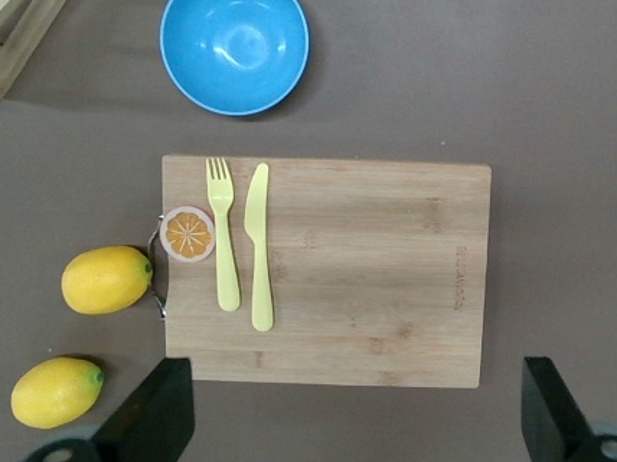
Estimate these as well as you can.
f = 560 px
- Is a right pan the correct fix for the orange near (185, 232) being off-centre?
- No
- If a lid made to fit the cutting board near (378, 245) were put over the orange near (185, 232), would it be too small?
- No
